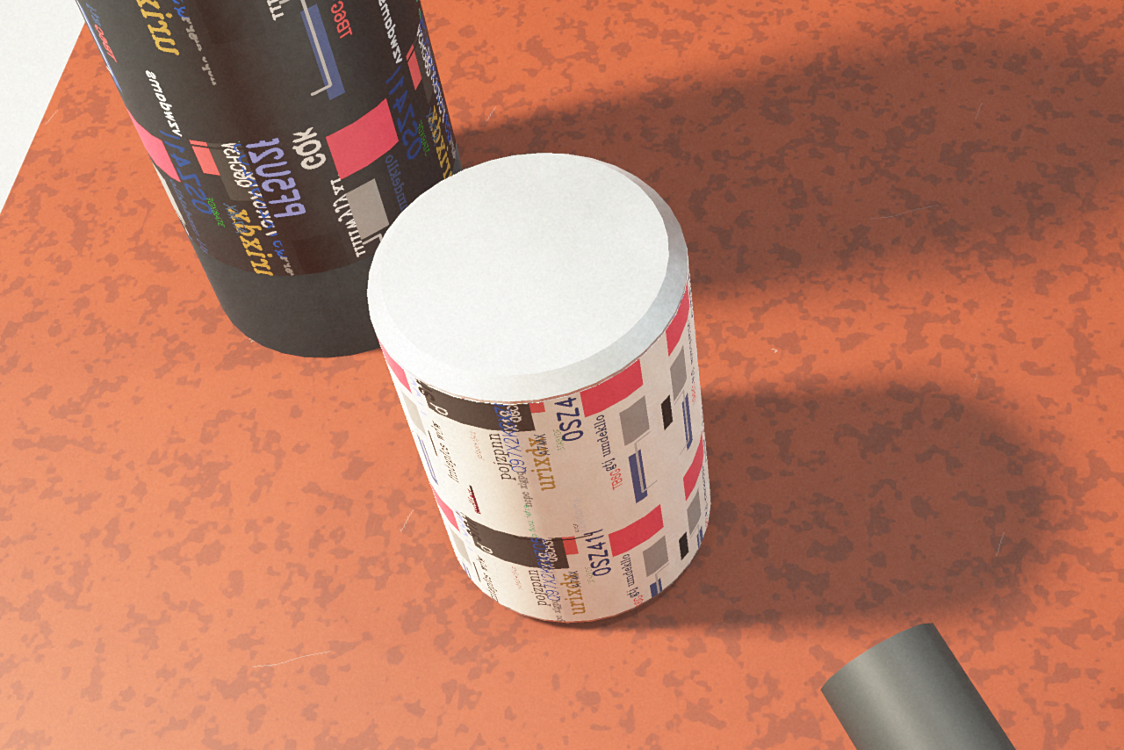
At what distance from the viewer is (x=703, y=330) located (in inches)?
18.68

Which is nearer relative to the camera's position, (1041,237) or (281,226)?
(281,226)

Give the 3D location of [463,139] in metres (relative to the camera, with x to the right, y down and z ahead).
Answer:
(-0.034, -0.081, 0.537)

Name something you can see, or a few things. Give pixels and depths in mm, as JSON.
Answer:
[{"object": "can", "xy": [550, 379], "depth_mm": 334}]

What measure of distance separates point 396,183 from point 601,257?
11.2 cm

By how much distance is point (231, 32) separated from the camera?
38.2cm

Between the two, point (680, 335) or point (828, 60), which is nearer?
point (680, 335)

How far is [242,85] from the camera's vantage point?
0.396 metres

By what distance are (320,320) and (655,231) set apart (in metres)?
0.152

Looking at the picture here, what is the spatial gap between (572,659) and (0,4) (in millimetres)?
1679

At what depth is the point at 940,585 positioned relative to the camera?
414 millimetres

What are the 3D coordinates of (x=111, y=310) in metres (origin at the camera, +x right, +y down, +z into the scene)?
(-0.147, -0.021, 0.510)

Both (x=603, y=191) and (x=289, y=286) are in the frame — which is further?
(x=289, y=286)

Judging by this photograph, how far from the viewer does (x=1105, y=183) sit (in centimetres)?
48.9

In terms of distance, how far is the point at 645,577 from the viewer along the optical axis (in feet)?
1.337

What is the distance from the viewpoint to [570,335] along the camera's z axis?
1.112ft

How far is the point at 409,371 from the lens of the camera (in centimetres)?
34.4

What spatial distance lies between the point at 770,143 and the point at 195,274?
19.5 cm
